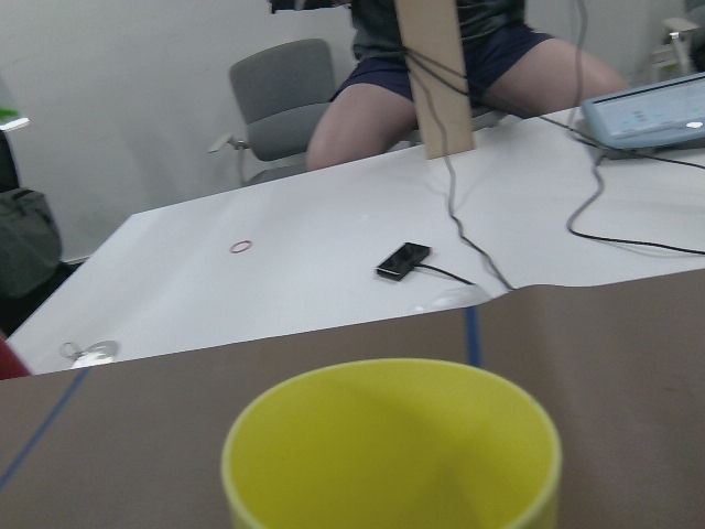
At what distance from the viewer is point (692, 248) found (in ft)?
1.682

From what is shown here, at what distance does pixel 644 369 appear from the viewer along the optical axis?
34.2 centimetres

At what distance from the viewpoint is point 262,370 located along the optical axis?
0.459 meters

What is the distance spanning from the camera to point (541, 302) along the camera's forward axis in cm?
43.4

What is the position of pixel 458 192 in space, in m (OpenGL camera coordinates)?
(0.165, 0.116, -0.796)

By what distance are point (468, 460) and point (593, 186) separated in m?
0.644

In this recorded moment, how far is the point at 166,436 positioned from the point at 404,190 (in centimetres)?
56.0

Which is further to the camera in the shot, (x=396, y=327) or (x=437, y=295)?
(x=437, y=295)

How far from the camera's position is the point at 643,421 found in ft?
1.027

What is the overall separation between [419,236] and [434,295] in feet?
0.519

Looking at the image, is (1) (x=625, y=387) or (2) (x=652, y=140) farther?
(2) (x=652, y=140)

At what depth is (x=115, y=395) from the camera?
19.50 inches

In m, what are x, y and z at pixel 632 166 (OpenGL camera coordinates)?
(0.390, 0.139, -0.711)

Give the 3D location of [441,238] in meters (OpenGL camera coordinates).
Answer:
(0.122, 0.039, -0.703)

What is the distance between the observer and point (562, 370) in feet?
1.184

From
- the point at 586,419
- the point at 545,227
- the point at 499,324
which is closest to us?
the point at 586,419

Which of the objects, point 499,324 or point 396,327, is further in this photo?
point 396,327

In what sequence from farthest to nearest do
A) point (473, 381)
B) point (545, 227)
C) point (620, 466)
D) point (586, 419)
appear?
point (545, 227) > point (586, 419) > point (620, 466) > point (473, 381)

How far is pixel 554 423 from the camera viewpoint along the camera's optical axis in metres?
0.329

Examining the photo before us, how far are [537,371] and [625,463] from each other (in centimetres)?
8.5

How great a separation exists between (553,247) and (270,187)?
23.41 inches

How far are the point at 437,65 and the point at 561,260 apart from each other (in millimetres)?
449

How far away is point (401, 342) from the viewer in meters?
0.444
